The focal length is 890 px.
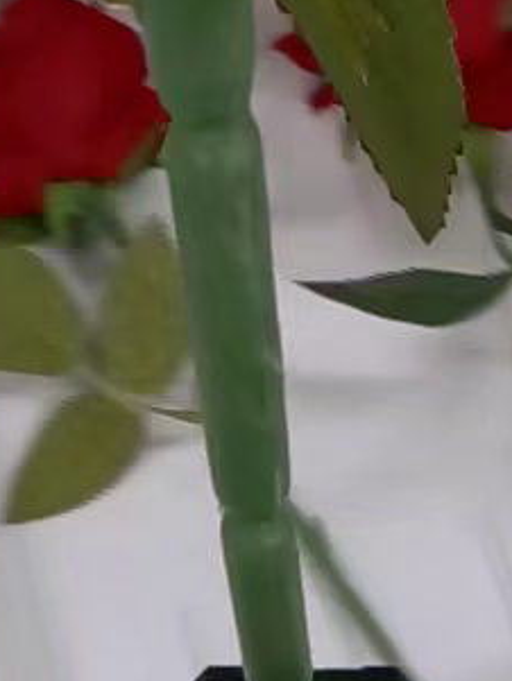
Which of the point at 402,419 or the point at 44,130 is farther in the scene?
the point at 402,419

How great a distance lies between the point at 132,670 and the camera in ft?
1.007

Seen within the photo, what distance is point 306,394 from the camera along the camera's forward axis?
31.6 centimetres

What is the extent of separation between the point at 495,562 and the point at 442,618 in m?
0.026

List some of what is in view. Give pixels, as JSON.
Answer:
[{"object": "green rose stem", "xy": [220, 204]}]

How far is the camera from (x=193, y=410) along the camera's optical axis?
1.011ft

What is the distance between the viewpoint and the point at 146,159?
28.9 cm

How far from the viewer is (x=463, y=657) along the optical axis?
1.012 ft

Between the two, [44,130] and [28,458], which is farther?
[28,458]

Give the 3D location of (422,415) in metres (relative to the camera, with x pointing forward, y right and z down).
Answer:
(0.316, 0.059, 0.026)

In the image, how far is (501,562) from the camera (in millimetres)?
312

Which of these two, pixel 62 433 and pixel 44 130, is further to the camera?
pixel 62 433

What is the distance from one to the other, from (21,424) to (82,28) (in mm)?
136

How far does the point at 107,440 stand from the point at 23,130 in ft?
0.348

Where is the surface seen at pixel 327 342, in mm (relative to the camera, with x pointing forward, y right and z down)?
(318, 25, 0)

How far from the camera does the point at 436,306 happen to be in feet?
1.017

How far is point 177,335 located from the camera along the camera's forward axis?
0.974 ft

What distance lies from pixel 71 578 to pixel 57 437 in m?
0.047
